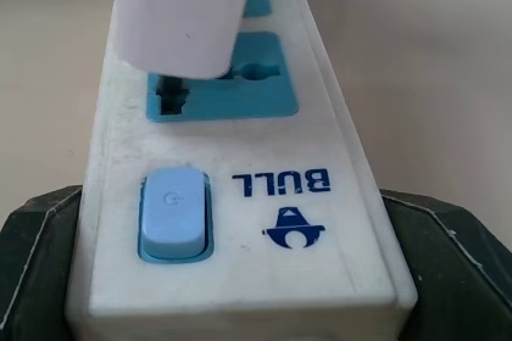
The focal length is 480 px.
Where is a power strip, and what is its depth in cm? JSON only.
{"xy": [301, 279], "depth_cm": 7.3}
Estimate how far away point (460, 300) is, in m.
0.07
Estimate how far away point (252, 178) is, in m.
0.09
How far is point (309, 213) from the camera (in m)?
0.08
